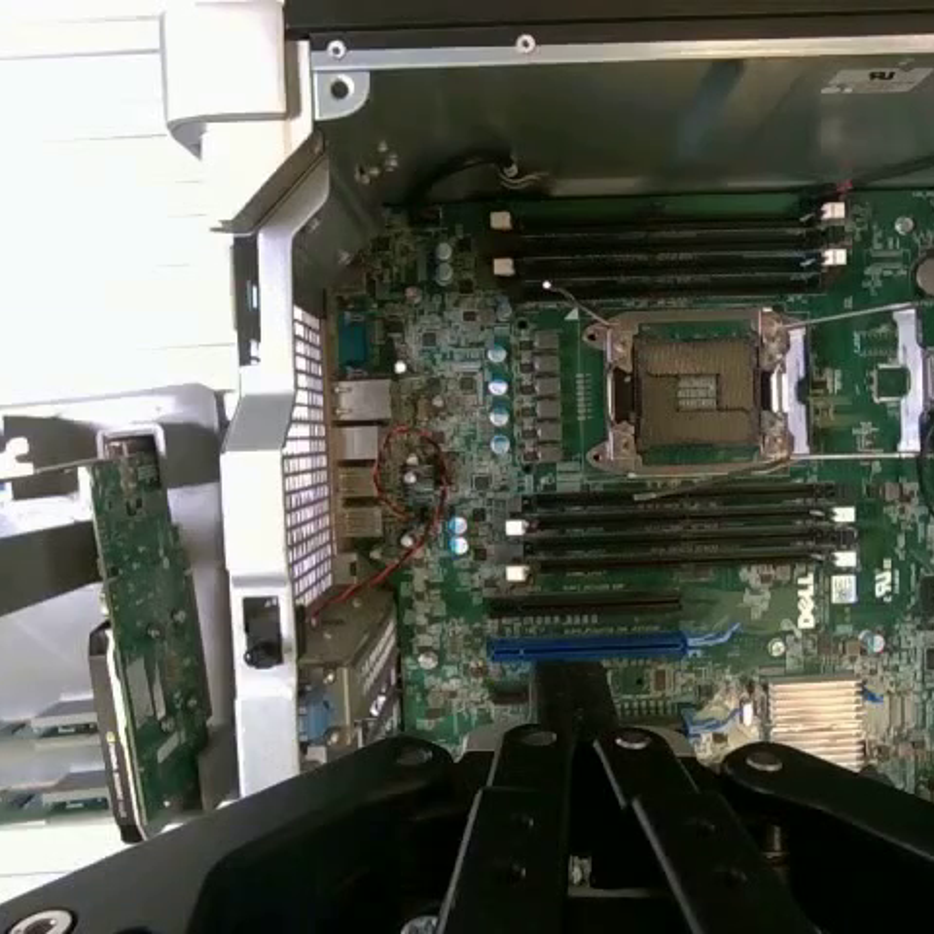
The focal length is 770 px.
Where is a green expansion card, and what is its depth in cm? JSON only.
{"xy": [148, 676], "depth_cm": 31.9}
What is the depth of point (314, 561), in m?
0.290
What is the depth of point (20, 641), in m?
0.374
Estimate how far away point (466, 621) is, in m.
0.365
